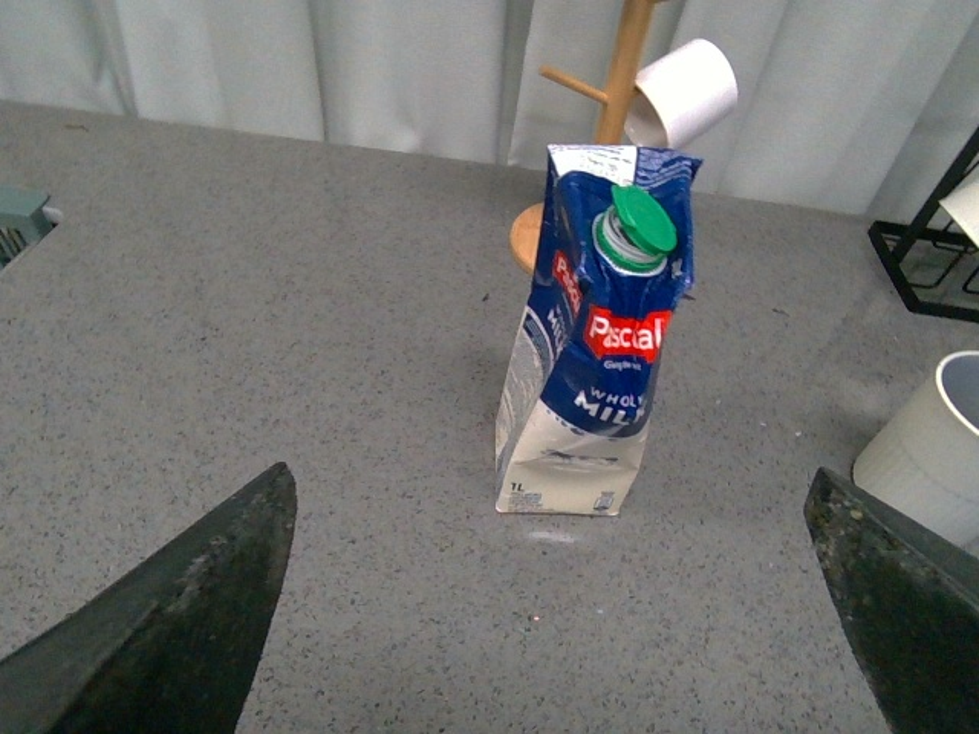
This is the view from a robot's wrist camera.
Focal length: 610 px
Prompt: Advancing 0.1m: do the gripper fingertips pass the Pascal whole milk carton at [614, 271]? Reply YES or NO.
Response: NO.

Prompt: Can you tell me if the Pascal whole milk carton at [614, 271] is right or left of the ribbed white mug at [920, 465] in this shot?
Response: left

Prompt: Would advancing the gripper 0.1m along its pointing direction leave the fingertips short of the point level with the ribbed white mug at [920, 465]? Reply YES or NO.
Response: YES.

